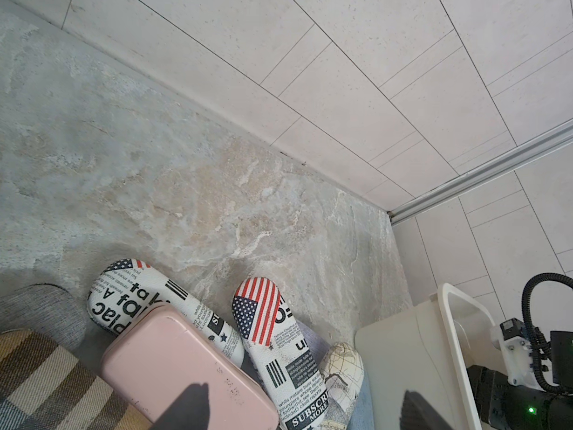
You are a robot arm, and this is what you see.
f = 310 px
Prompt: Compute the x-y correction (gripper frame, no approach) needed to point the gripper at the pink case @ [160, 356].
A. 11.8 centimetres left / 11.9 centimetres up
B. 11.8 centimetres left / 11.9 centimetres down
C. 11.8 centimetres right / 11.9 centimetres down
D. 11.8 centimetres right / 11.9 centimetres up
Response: B

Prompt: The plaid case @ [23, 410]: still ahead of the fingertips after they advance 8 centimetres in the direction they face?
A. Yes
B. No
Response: B

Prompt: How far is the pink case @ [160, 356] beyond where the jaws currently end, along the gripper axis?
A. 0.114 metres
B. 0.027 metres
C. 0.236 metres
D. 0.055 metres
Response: A

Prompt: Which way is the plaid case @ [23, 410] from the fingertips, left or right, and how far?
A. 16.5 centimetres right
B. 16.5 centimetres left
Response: B

